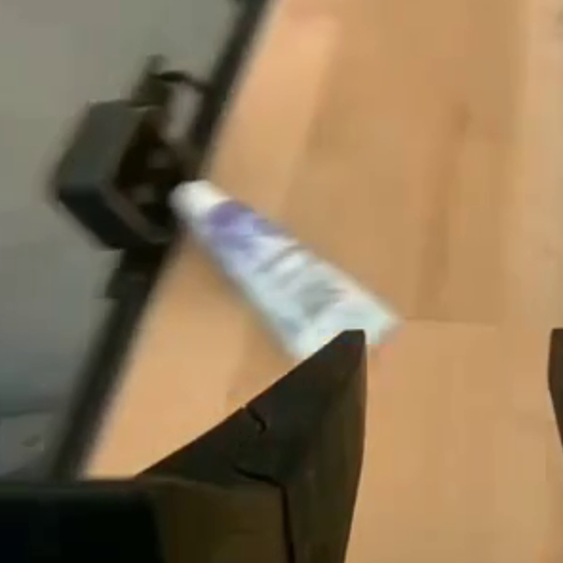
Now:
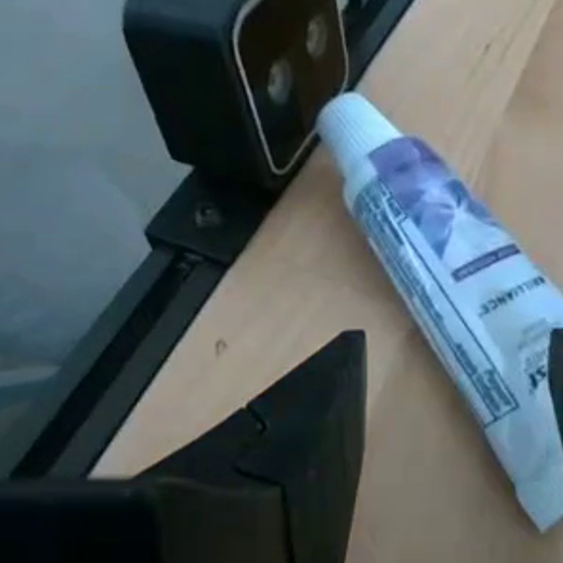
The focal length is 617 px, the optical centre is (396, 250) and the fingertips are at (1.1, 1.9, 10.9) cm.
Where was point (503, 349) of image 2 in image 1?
[293, 303]
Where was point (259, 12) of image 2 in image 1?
[123, 162]
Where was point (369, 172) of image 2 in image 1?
[208, 226]
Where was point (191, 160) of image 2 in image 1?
[114, 247]
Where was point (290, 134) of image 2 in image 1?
[161, 217]
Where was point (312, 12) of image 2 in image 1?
[152, 148]
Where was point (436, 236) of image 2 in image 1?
[252, 255]
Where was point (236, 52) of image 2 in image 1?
[116, 188]
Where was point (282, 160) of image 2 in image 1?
[163, 231]
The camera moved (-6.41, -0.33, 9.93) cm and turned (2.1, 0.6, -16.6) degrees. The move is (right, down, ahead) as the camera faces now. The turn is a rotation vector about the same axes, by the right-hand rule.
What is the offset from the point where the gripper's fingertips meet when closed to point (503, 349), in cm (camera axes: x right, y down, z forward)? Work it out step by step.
In image 1: (293, 303)
Lens distortion: small
Without the rotation = (293, 303) rotated by (-2.1, -0.6, 16.6) degrees = (272, 293)
Parallax in x = 272 - 503 = -231 px
Pixels from centre = 272 - 396 = -124 px
Depth = (focal length · move right - pixels from centre · move ahead) / parallax = (617 · (-6.41) - (-124) · 9.93) / (-231) = (-3954.97 - (-1231.32)) / (-231) = -2723.65 / (-231) = 11.8 cm
Right of the camera = (x - centre x) · depth / focal length = (503 - 396) · 11.8 / 617 = 2.0 cm
Down from the camera = (y - centre y) · depth / focal length = (349 - 250) · 11.8 / 617 = 1.9 cm
From the fingertips = (right, down, depth) - fingertips = (2.0, 1.9, 11.8) - (1.1, 1.9, 10.9) = (0.9, 0.0, 0.9) cm
Would the fingertips close on that exact spot? maybe
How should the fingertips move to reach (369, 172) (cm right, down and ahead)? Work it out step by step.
In image 1: (208, 226)
Lens distortion: small
Without the rotation = (208, 226) rotated by (-2.1, -0.6, 16.6) degrees = (213, 195)
Parallax in x = 213 - 369 = -156 px
Pixels from centre = 213 - 396 = -183 px
Depth = (focal length · move right - pixels from centre · move ahead) / parallax = (617 · (-6.41) - (-183) · 9.93) / (-156) = (-3954.97 - (-1817.19)) / (-156) = -2137.78 / (-156) = 13.7 cm
Right of the camera = (x - centre x) · depth / focal length = (369 - 396) · 13.7 / 617 = -0.6 cm
Down from the camera = (y - centre y) · depth / focal length = (172 - 250) · 13.7 / 617 = -1.7 cm
From the fingertips = (right, down, depth) - fingertips = (-0.6, -1.7, 13.7) - (1.1, 1.9, 10.9) = (-1.7, -3.6, 2.8) cm
Would the fingertips close on that exact spot? no
